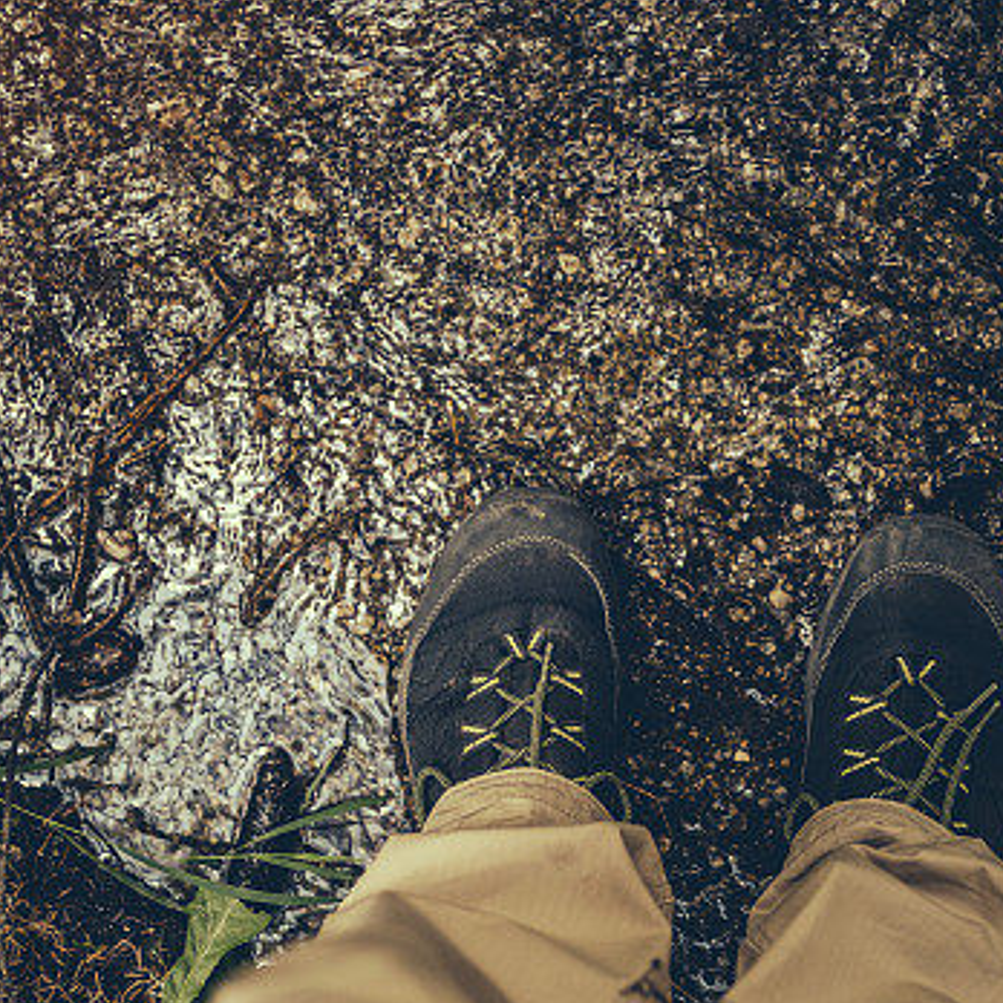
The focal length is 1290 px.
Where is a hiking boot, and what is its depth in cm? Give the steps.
Location: (920, 684)
Edges: (915, 517), (935, 819)
Apparent span = √((935 − 915)² + (819 − 517)²) = 303 px
True span ≈ 15.5 cm
Distance = focal length × true span / apparent span = 1290 × 15.5 / 303 = 66.0 cm
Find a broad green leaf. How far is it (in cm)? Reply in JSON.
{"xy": [197, 972], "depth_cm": 66.9}
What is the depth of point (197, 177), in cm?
68.2
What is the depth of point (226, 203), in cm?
68.0
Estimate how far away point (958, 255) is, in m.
0.67
